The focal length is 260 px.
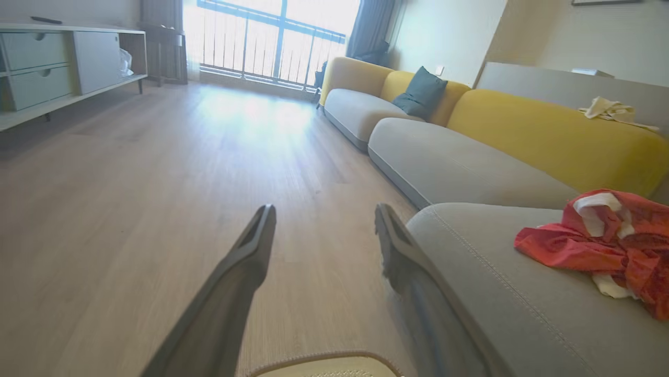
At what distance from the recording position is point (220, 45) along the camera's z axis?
3.151 metres

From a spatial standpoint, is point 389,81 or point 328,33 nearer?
point 389,81

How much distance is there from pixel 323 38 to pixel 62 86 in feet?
9.460

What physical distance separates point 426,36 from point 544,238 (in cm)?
275.4

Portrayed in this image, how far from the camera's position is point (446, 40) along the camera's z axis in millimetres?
2363

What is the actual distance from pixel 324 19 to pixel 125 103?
2.522m

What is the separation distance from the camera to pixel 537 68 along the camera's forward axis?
1.557 metres

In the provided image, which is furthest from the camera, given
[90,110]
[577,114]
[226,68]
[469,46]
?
[226,68]

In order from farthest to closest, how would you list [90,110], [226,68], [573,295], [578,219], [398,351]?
[226,68], [90,110], [398,351], [578,219], [573,295]

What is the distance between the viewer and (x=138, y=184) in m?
1.024

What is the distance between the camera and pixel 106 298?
0.597m

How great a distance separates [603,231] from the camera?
0.438m

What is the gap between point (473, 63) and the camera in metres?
2.053

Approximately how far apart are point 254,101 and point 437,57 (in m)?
1.921

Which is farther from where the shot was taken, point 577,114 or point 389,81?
point 389,81

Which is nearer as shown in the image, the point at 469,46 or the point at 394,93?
the point at 469,46

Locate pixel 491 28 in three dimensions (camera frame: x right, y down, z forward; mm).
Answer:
(1228, -1176, 1916)

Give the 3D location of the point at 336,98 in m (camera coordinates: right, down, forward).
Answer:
(0.039, -0.819, 2.544)

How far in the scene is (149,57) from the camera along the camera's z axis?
2.455 meters

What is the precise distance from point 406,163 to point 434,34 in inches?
73.12

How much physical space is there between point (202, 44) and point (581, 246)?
3785 millimetres

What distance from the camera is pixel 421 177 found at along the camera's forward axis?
1.286m

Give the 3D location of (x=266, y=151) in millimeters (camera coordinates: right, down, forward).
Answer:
(-416, -187, 1625)
